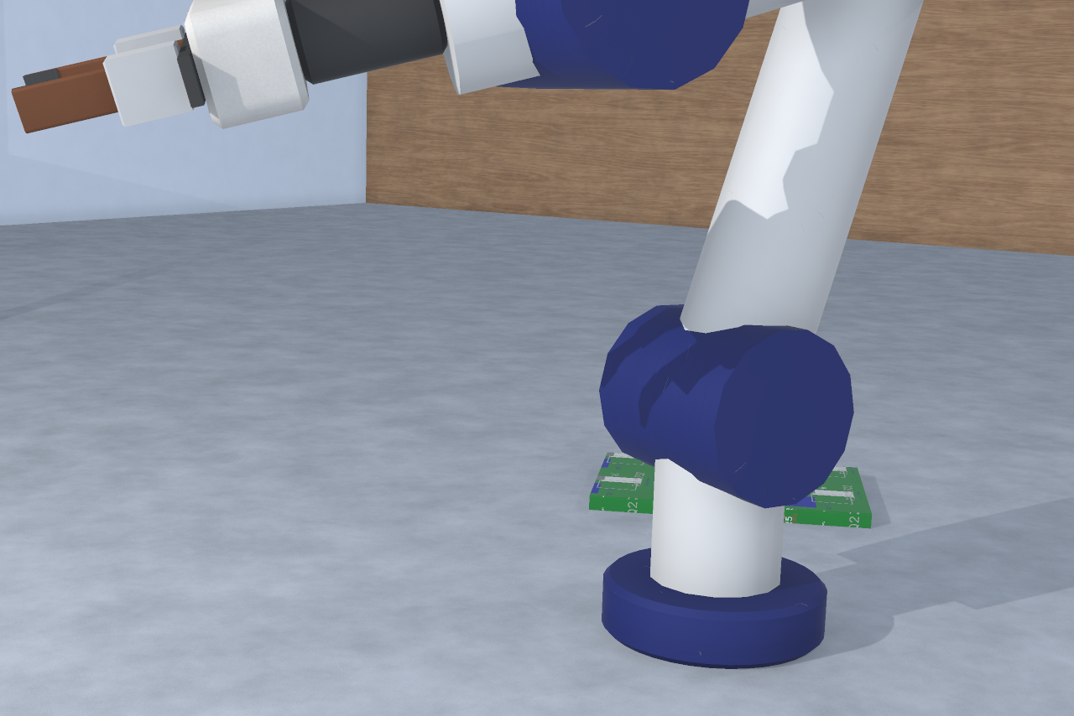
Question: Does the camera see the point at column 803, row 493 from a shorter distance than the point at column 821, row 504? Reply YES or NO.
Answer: YES

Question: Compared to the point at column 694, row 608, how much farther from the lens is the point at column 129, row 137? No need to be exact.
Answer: 2998 millimetres

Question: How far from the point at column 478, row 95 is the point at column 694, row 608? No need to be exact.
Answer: 3720 millimetres

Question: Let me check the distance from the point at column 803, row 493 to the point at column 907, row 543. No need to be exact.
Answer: 289 millimetres

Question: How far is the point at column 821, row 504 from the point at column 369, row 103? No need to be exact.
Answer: 3697 millimetres

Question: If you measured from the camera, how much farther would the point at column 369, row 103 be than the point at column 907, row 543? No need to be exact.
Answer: 3551 millimetres

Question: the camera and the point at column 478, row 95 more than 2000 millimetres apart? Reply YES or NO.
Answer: YES

